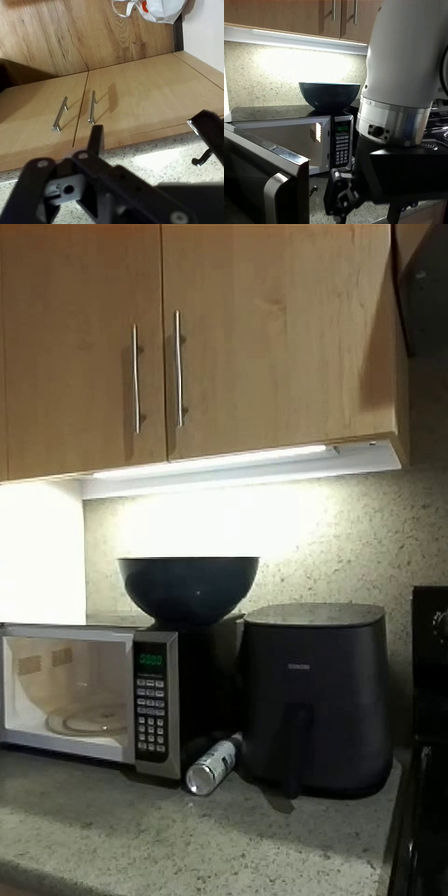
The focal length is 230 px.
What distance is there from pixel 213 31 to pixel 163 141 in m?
0.54

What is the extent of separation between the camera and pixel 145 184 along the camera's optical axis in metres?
0.09

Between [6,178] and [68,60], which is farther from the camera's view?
[68,60]

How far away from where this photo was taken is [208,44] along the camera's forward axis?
2.615 feet

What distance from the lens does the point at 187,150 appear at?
15.49 inches

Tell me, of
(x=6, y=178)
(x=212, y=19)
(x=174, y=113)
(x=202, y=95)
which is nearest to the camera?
(x=6, y=178)

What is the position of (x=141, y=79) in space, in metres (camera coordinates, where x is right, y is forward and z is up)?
(0.109, 0.825, 0.117)

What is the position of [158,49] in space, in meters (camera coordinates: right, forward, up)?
(0.243, 1.175, 0.323)

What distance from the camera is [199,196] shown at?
8.9 centimetres

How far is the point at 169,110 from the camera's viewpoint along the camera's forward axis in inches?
22.49

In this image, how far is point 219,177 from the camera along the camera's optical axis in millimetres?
423

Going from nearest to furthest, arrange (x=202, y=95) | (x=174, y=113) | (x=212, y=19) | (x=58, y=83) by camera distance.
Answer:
(x=174, y=113) < (x=202, y=95) < (x=212, y=19) < (x=58, y=83)

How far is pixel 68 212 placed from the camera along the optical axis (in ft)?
1.46

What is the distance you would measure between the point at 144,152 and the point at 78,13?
91.7 centimetres

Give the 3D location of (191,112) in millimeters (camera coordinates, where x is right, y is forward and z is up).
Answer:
(193, 540, -1)

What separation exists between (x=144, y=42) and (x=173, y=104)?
0.66 m

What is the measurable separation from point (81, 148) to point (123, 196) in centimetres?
42.7

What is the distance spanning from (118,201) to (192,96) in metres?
0.58

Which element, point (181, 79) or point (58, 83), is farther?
point (58, 83)

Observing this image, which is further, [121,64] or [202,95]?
[121,64]

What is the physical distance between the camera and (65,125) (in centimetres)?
62.0

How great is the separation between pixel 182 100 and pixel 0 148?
48.3 centimetres

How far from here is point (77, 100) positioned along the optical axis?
77.8 cm
